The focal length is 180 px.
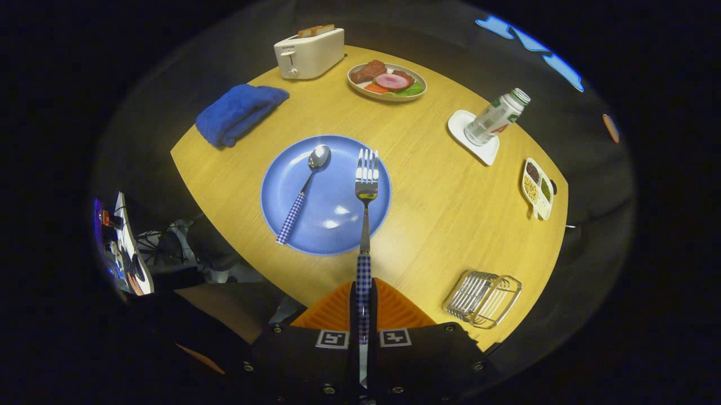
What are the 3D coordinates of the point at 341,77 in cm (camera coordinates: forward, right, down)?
(35.2, -6.3, -38.1)

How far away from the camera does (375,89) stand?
344 millimetres

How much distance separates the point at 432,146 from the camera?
357mm

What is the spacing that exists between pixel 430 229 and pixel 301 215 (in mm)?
230

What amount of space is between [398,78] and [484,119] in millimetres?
247

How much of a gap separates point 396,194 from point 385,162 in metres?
0.07

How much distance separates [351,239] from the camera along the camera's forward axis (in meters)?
0.27

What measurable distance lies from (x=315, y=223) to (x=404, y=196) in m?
0.17

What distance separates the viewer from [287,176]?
0.28 m

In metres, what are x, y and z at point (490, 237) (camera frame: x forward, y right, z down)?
(0.331, 0.282, 0.083)

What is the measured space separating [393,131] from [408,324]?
1.216ft

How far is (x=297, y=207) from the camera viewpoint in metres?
0.25

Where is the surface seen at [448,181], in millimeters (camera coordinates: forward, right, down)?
(346, 170, -55)

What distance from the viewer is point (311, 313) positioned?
8.5cm

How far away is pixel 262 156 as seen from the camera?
0.29 meters

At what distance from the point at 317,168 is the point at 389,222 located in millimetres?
159

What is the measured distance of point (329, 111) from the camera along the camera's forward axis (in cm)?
33.7

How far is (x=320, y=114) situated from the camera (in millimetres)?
332
